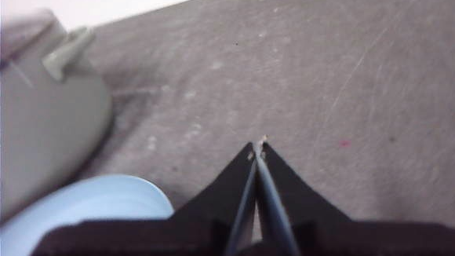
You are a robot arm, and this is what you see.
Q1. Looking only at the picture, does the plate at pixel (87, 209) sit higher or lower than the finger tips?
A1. Lower.

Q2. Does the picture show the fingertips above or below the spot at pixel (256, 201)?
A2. Above.

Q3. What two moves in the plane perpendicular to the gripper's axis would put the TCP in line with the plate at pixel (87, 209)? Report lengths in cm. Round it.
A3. Left by 15 centimeters, then down by 15 centimeters.

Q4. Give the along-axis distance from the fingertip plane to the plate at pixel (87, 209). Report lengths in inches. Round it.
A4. 5 inches.

